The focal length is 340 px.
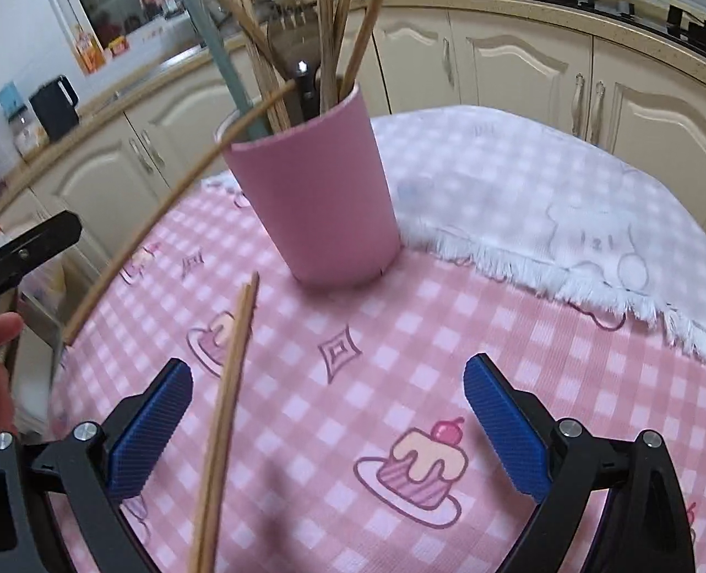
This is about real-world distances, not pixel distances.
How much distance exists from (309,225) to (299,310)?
6.2 cm

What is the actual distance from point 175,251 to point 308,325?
0.170 meters

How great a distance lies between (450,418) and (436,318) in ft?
0.191

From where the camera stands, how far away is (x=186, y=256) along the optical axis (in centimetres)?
27.5

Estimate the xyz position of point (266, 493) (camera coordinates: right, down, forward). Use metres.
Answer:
(-0.041, 0.106, 0.145)

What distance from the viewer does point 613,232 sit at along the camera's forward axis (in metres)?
0.184

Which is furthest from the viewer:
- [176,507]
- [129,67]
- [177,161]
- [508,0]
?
[129,67]

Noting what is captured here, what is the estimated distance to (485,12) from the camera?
533mm

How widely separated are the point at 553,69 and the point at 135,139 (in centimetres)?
114.1

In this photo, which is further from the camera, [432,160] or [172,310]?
[432,160]

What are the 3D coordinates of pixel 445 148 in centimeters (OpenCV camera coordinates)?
(8.6, -12.4, 28.4)

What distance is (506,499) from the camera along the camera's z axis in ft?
0.392

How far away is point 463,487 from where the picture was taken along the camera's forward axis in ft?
0.423

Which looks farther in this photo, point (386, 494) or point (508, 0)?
point (508, 0)

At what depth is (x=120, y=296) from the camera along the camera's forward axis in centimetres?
26.5

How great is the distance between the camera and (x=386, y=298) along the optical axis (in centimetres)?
20.3

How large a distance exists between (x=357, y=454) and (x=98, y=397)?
0.661 feet

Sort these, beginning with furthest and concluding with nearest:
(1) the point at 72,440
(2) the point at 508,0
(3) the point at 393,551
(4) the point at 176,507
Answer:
(2) the point at 508,0
(4) the point at 176,507
(3) the point at 393,551
(1) the point at 72,440

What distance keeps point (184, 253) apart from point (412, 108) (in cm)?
104.4

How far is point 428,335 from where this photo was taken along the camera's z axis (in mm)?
182

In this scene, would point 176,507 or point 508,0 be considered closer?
point 176,507

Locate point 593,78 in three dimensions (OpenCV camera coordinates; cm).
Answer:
(46.2, -37.2, 42.2)

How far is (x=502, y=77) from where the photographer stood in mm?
635
